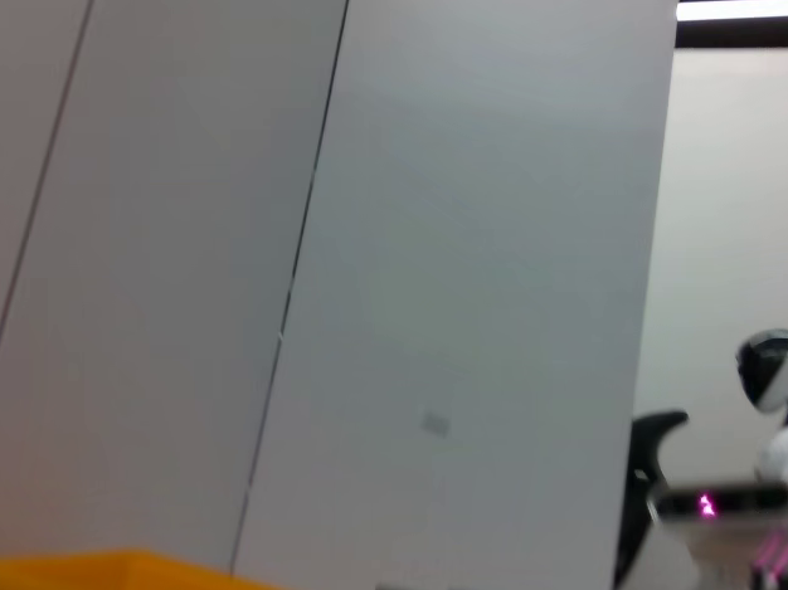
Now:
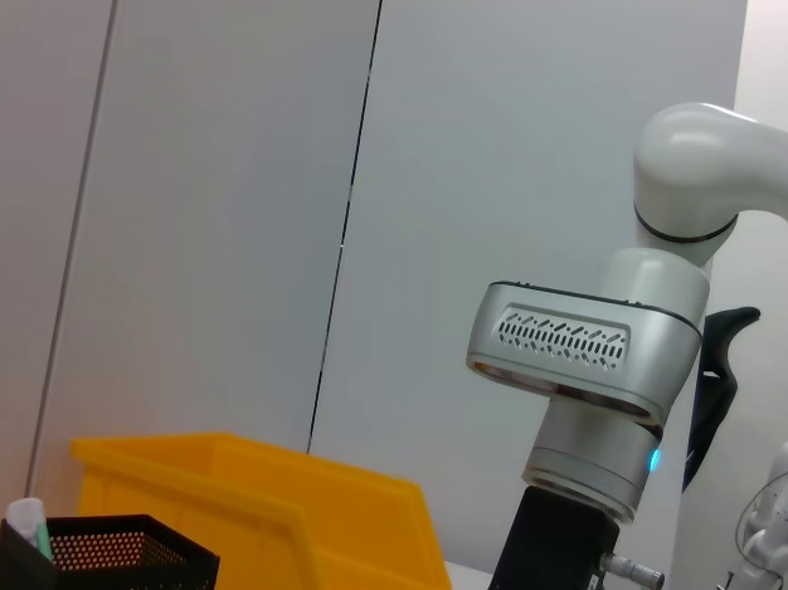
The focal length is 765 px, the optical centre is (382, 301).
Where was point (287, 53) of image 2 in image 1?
[228, 165]
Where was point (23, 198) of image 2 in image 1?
out of view
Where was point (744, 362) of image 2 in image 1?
[674, 464]
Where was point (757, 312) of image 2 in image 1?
[684, 415]
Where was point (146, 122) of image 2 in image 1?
[79, 232]
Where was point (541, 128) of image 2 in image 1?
[473, 242]
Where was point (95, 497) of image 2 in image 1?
out of view
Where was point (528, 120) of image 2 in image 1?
[460, 234]
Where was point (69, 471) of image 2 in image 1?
out of view
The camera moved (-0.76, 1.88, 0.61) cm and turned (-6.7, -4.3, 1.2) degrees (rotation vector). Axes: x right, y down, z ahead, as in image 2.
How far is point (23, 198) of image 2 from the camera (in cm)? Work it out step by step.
Same point in image 1: out of view, so can't triangulate
Depth ~ 48.0 cm
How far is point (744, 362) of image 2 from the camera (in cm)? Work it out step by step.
Same point in image 1: (674, 464)
Lens distortion: small
Corrected for the turn = (674, 464) rotated by (6.7, 4.3, -1.2) degrees = (739, 369)
Parallax in y = 369 - 362 = 7 px, too small to triangulate
Depth ~ 226.1 cm
